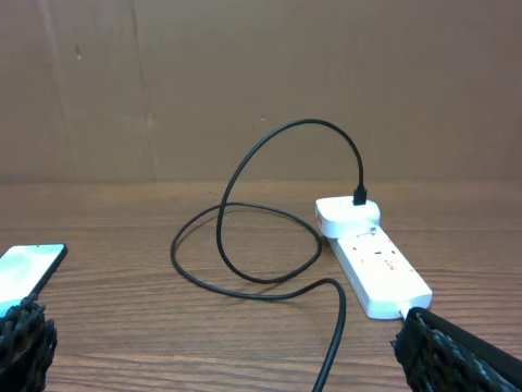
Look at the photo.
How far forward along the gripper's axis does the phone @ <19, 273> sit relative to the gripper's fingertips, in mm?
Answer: 254 mm ahead.
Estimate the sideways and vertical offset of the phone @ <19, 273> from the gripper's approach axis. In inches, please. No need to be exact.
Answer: The gripper should go 10 in to the left and 7 in down.
